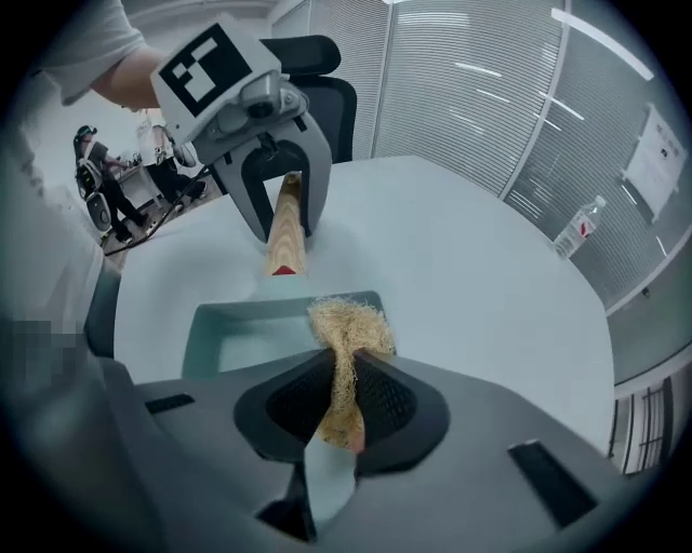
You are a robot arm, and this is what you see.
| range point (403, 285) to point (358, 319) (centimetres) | 8.7 |
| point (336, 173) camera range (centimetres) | 35.3 |
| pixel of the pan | (255, 324) |
